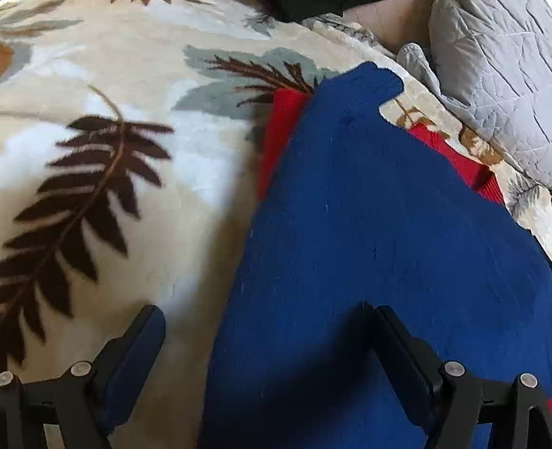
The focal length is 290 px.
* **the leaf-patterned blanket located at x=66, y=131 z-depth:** 4.8 inches
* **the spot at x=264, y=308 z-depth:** 4.1 inches
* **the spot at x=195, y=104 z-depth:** 6.4 inches
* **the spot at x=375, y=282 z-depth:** 5.0 inches
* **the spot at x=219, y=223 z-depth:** 5.4 inches
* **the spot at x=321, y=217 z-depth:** 4.9 inches
